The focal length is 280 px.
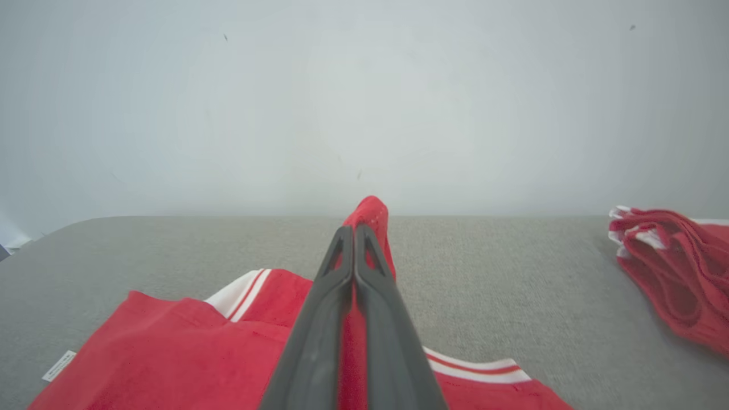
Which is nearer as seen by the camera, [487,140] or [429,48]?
[429,48]

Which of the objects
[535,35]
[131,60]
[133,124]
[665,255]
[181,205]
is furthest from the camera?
[181,205]

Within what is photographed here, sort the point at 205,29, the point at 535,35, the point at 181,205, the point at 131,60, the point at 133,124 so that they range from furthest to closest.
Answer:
1. the point at 181,205
2. the point at 133,124
3. the point at 131,60
4. the point at 205,29
5. the point at 535,35

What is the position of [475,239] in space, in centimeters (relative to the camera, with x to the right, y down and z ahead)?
(12.5, 4.1, 30.9)

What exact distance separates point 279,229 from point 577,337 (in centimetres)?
32.0

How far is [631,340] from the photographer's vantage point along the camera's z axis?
7.36 inches

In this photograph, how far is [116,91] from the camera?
19.86 inches

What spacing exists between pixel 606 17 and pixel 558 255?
1.012 ft

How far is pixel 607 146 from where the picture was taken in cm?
39.9

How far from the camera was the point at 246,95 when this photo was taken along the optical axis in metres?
0.461

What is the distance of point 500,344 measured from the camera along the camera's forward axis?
0.640ft

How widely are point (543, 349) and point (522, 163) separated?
32.1cm

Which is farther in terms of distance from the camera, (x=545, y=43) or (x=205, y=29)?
(x=205, y=29)

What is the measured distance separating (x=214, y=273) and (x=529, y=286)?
0.303 metres

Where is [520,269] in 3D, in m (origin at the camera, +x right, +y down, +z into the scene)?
(0.147, 0.062, 0.258)

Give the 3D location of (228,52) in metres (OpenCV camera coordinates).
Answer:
(-0.212, -0.237, 0.431)

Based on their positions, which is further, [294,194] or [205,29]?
[294,194]

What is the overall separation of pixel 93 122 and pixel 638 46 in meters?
0.931

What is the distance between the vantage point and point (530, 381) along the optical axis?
168 millimetres

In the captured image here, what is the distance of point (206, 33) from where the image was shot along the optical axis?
1.386 feet

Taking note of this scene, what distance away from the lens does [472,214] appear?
493 mm

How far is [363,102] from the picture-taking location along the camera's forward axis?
43.3 centimetres

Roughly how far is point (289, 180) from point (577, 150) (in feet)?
1.567
